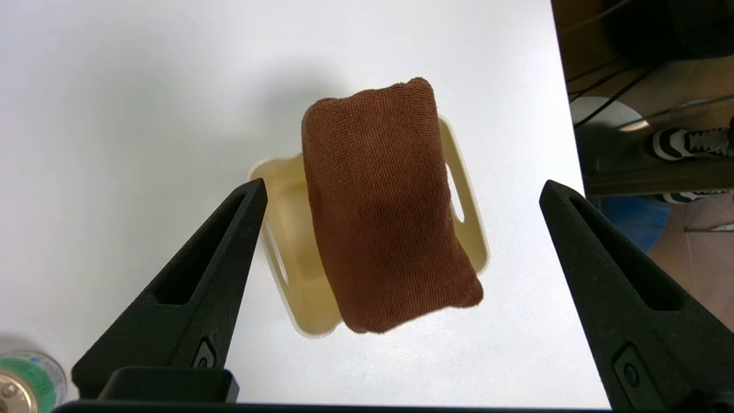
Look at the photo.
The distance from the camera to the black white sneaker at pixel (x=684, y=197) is 118.7 centimeters.
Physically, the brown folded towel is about 10.5 centimeters in length.
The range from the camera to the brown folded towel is 16.7 centimeters.
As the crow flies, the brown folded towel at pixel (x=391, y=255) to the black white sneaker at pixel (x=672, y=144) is 140.8 centimeters.
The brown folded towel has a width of 6.9 centimeters.
